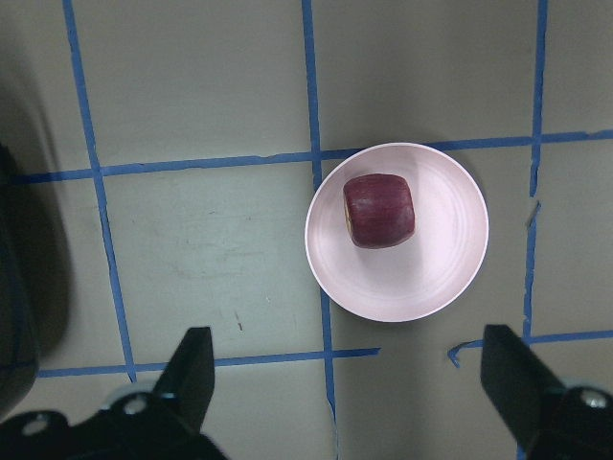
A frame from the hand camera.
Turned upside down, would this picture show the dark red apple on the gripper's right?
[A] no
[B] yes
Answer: A
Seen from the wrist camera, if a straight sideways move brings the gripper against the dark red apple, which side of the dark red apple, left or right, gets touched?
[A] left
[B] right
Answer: A
